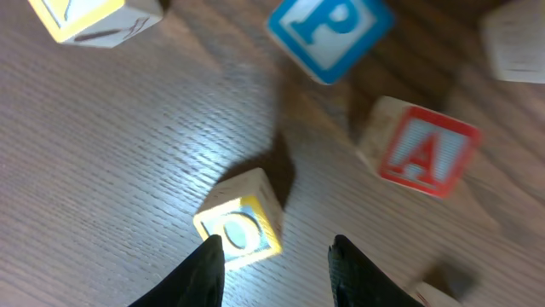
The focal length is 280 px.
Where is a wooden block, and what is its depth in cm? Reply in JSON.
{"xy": [417, 145], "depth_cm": 9.9}
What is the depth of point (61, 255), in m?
0.16
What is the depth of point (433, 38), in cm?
11.6
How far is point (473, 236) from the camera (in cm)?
14.3
